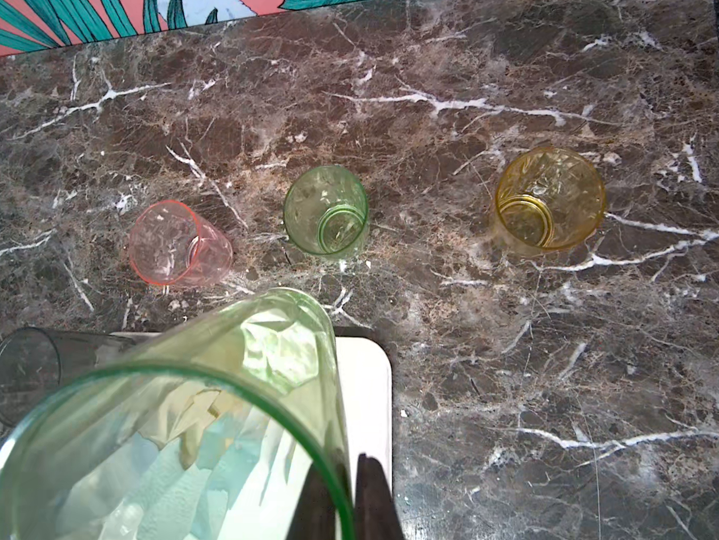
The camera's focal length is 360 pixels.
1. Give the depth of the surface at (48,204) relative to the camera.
Approximately 19.8 inches
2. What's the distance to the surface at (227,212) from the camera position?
Approximately 17.9 inches
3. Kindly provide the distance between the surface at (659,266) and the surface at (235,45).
Approximately 22.1 inches
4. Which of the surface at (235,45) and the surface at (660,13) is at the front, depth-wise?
The surface at (660,13)
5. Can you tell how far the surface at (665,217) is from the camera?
Approximately 14.8 inches
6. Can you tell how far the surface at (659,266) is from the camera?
Approximately 14.6 inches
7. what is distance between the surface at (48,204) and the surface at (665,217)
Approximately 30.4 inches
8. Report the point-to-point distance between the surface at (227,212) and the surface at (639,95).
Approximately 18.9 inches
